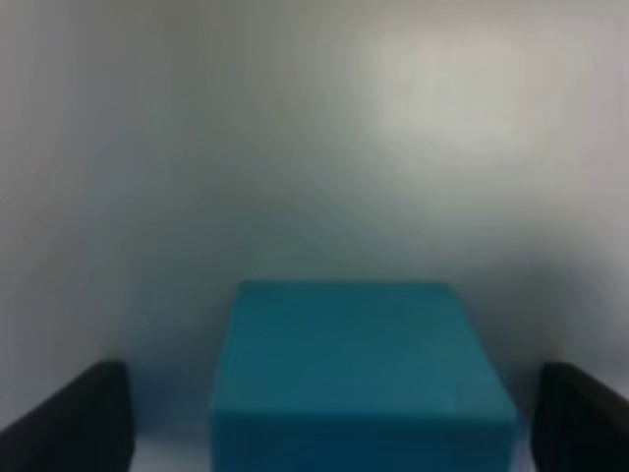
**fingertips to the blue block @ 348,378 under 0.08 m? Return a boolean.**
True

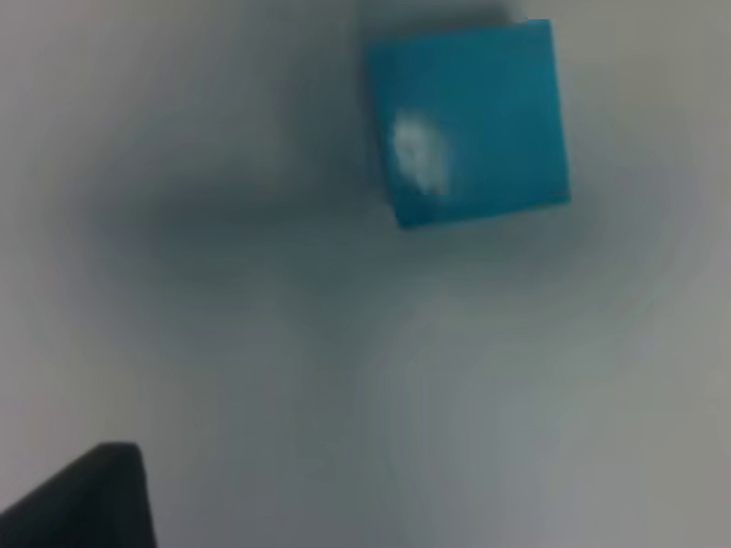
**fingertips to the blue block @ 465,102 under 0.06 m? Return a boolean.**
False

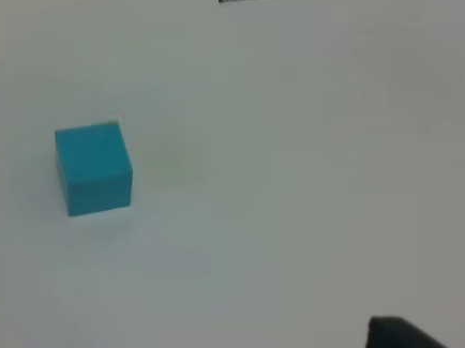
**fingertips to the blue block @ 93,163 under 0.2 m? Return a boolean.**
False

